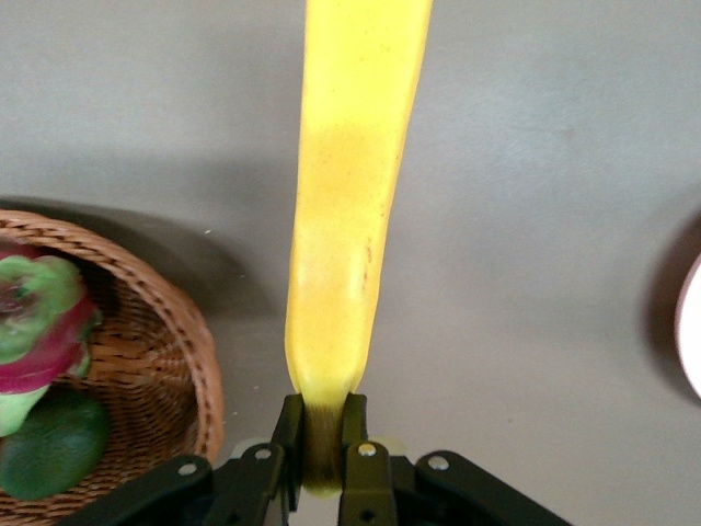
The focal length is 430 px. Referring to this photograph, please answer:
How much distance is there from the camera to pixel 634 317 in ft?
1.04

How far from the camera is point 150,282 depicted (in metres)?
0.26

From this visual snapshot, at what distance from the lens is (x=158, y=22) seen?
11.14 inches

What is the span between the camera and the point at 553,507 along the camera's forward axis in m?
0.36

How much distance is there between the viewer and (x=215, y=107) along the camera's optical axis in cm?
29.5

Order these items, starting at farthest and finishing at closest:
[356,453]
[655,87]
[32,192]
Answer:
[32,192]
[655,87]
[356,453]

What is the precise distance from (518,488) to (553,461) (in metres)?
0.04

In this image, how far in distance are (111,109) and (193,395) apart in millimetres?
214

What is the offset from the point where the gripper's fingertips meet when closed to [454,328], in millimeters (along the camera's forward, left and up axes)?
(162, -88, 11)

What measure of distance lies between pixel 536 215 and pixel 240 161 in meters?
0.21

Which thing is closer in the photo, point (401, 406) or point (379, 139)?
point (379, 139)

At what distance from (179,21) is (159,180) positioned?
0.354 feet

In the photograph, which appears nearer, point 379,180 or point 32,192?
point 379,180

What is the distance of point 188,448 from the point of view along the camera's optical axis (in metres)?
0.30

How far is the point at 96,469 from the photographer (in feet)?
1.04

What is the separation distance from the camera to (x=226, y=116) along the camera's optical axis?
0.30 metres

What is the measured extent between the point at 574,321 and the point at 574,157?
0.12 metres

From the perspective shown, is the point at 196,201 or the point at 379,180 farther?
the point at 196,201

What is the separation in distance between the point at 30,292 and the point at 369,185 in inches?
8.43

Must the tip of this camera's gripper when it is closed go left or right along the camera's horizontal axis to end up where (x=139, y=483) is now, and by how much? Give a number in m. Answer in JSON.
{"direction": "left", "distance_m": 0.042}

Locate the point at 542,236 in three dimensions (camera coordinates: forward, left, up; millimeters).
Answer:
(306, -137, 21)

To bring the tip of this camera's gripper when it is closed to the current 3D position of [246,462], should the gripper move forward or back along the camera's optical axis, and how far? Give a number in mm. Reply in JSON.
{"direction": "back", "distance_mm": 50}

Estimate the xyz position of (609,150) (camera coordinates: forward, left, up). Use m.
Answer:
(0.290, -0.177, 0.079)

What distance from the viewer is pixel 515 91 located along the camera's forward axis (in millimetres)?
284

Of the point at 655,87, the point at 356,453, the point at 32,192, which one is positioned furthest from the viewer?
the point at 32,192

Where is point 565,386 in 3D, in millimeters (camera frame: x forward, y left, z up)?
(334, -168, -96)

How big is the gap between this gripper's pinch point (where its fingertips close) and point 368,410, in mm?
193
